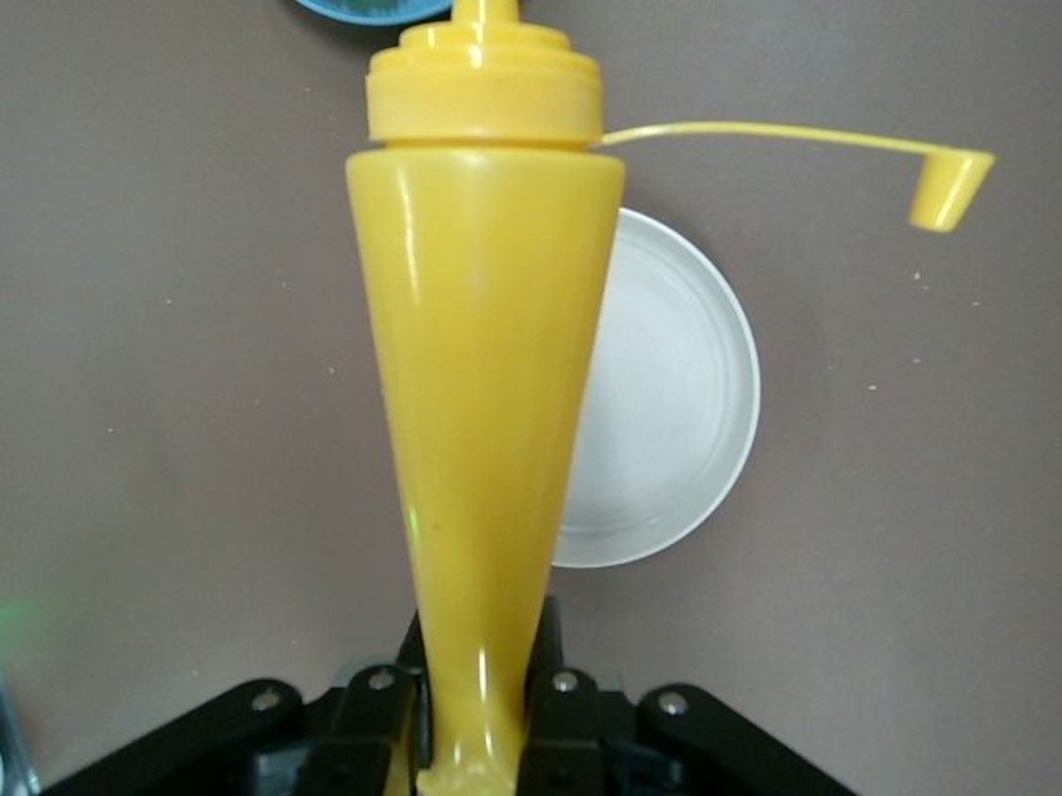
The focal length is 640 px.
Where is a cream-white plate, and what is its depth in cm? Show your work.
Pixel: (669, 418)
Opposite edges: (642, 556), (701, 252)
Span in pixels = √((701 − 642)² + (556 − 252)²) = 310 px
True span ≈ 16.3 cm
Distance from the camera = focal length × true span ÷ span in pixels = 640 × 16.3 ÷ 310 = 33.7 cm
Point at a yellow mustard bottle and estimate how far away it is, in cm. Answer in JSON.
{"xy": [485, 206], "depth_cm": 8.3}
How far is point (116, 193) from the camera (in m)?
0.40
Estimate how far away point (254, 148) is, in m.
0.38
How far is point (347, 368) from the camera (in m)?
0.40
